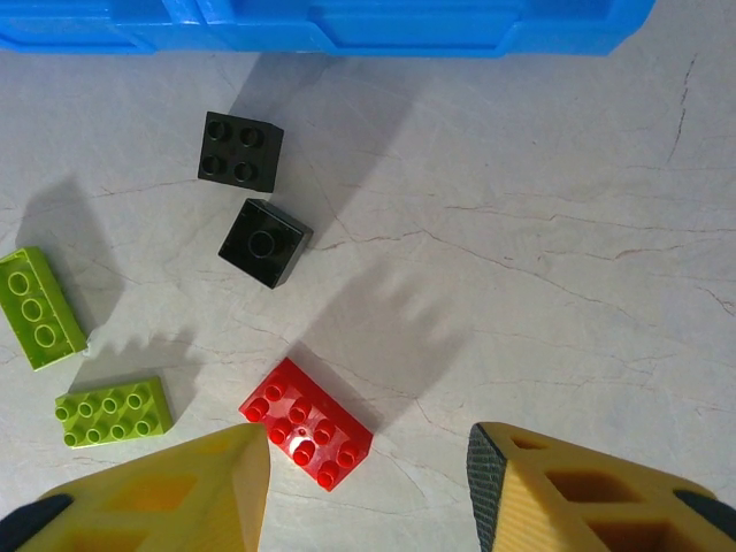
**Question:** If the photo were rotated 90 degrees clockwise, which would be further right: the red lego at pixel (307, 424) or the lime brick at pixel (35, 305)?
A: the red lego
B: the lime brick
**Answer:** B

**Question:** When shrinking the frame from the left edge only, which survives the crop longest, the red lego at pixel (307, 424) or the lime brick at pixel (35, 305)?
A: the lime brick
B: the red lego
**Answer:** B

**Question:** Reading the photo left to right like a line of English text, do you come to the lime brick at pixel (35, 305) before or after the photo's centre?
A: after
B: before
**Answer:** B

